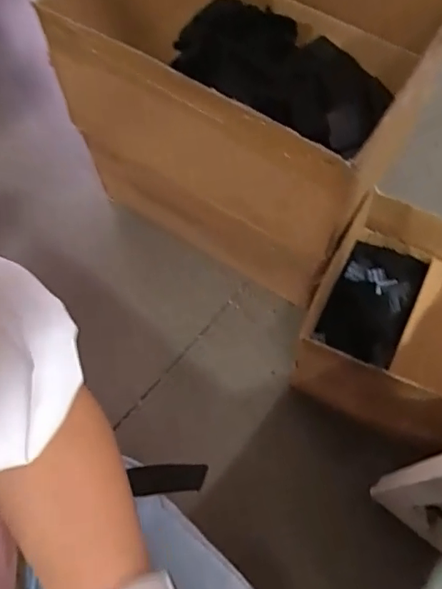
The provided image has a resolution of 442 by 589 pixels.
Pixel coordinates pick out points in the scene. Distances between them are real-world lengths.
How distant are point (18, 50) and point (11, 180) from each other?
1.517 feet

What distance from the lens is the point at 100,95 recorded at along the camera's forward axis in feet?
2.831

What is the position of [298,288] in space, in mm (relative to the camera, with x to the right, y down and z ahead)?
(153, -12, 1062)

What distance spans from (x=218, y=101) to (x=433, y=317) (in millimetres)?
614

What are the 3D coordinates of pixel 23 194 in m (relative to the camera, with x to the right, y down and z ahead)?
(-0.563, -0.288, 1.573)

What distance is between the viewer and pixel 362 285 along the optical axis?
1030 mm

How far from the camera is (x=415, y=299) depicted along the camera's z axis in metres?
1.004

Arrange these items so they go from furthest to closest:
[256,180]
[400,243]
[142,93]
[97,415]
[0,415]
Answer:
[400,243] → [256,180] → [142,93] → [97,415] → [0,415]

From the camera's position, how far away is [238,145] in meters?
0.829

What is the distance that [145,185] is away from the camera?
110.4cm

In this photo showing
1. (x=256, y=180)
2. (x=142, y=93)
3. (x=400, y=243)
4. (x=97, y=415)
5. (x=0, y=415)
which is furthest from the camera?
(x=400, y=243)

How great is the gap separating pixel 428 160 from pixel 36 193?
1.095m

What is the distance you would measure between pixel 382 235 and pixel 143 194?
50.1 centimetres

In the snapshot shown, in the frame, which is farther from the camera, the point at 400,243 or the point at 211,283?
the point at 211,283

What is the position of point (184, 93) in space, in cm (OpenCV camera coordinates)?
(-5.2, -28.5, 75.0)

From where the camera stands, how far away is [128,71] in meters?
0.769

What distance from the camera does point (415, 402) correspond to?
84.0cm

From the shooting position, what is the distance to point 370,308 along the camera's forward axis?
101.4cm

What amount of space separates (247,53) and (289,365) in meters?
0.655

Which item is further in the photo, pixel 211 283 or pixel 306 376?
pixel 211 283

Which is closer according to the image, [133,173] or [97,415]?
[97,415]

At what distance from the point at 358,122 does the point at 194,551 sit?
0.847 m

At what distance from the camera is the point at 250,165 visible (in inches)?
33.89
